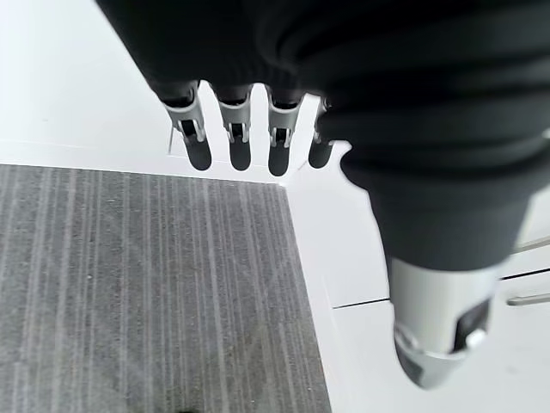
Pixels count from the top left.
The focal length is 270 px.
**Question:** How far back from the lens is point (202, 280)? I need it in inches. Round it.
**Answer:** 27 in

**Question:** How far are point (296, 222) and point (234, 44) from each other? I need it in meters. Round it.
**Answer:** 0.80 m

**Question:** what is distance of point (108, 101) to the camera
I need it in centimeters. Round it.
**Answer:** 51 cm

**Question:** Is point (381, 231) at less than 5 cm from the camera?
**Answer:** No

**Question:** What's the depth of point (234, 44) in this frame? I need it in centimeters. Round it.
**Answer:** 7 cm

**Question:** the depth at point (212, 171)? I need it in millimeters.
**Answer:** 783 mm

